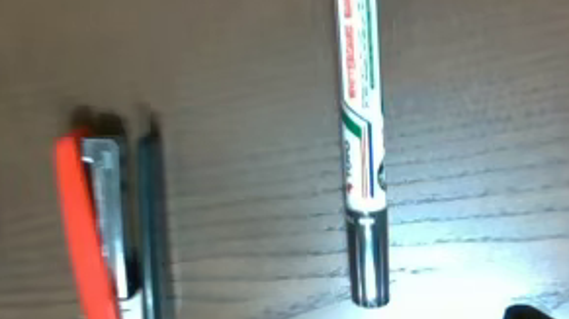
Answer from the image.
Of pixel x=466, y=81 and pixel x=18, y=312, the camera is closer to pixel x=466, y=81.
The direct distance between pixel x=18, y=312 and pixel x=466, y=81 works out to 21.6 cm.
The distance from pixel x=116, y=28 to pixel x=43, y=51 is 3.4 cm.
